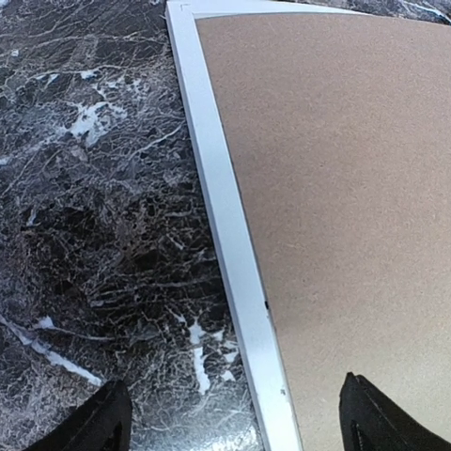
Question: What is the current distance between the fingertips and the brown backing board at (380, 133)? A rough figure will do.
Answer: About 7 in from the brown backing board.

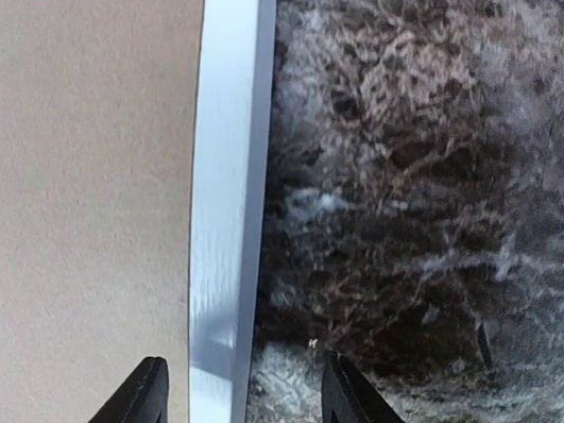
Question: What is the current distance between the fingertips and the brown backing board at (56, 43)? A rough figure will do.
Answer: About 5 in from the brown backing board.

